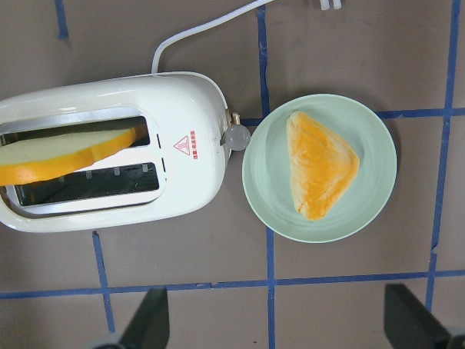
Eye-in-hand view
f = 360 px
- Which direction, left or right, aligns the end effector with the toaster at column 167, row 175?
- left
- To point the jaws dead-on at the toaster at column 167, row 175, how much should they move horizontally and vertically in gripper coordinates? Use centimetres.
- left by 8.3 cm, up by 3.0 cm
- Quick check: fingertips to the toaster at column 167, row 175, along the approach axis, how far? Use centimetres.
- approx. 16.3 cm
